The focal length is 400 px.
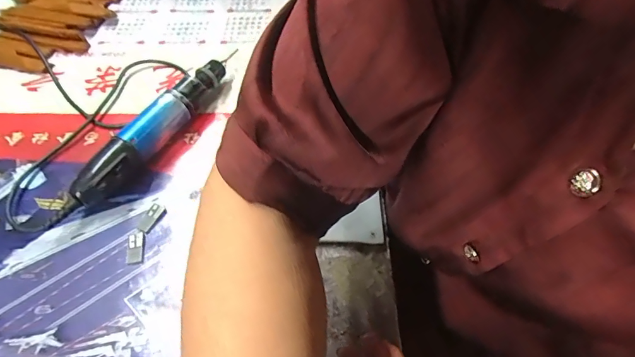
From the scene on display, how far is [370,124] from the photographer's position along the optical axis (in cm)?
19.2

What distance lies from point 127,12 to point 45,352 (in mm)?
470

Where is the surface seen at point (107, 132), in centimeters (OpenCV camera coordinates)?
(-23.5, -5.1, 44.9)

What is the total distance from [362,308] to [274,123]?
0.673ft

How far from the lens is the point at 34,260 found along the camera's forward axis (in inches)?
13.95

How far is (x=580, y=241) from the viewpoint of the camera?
0.707ft

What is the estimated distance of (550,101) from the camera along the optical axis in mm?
204

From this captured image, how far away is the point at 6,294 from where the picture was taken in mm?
337

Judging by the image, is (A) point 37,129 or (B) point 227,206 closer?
(B) point 227,206

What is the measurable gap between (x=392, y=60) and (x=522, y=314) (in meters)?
0.24

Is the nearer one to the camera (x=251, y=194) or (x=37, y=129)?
(x=251, y=194)

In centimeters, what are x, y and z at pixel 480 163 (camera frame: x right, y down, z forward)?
(10.0, -0.9, 24.6)

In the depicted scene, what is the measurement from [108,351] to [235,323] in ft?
0.66

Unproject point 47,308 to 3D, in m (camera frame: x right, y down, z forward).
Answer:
(-0.223, 0.107, 0.330)

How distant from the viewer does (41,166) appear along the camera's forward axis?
16.35 inches

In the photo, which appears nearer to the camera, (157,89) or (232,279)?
(232,279)

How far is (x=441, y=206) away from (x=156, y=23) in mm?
493

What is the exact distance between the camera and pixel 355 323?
321 mm

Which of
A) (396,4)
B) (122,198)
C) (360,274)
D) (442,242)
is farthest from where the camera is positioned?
(122,198)

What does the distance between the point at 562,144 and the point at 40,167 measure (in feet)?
1.51

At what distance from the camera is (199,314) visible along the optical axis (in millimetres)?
176

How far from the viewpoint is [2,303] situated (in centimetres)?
33.2

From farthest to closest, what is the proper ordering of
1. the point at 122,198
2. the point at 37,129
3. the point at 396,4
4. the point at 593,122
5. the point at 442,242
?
the point at 37,129, the point at 122,198, the point at 442,242, the point at 593,122, the point at 396,4
